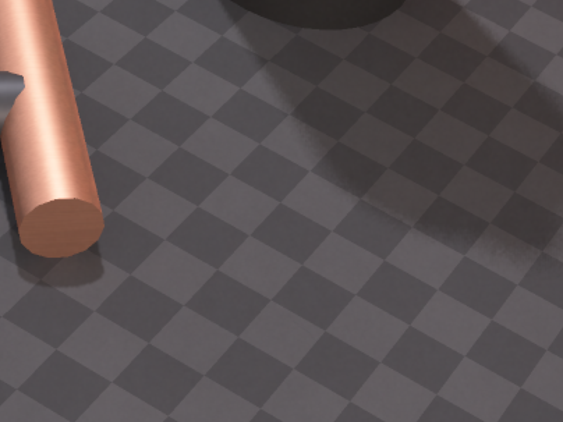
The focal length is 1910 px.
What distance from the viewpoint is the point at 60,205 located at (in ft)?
1.918

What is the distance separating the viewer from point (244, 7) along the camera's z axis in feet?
2.325

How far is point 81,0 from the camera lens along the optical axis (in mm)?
694

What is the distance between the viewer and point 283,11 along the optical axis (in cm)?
70.3

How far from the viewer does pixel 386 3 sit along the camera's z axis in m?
0.715

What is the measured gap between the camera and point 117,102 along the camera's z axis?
659 millimetres

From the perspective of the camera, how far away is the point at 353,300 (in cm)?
61.3

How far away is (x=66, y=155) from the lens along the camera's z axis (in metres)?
0.597
